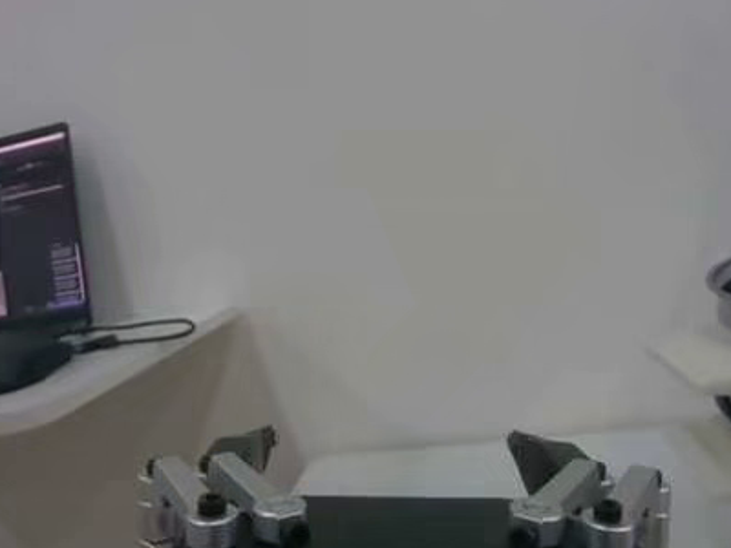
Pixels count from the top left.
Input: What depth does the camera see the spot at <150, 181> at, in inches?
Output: 30.0 in
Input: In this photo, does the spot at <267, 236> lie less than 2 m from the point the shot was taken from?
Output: yes
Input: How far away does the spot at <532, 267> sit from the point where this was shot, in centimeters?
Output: 66.7 cm
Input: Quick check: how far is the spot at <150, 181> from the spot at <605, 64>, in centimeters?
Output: 54.7 cm
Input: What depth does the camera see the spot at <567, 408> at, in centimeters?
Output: 67.6 cm
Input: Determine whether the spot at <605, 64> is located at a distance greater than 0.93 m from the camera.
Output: no
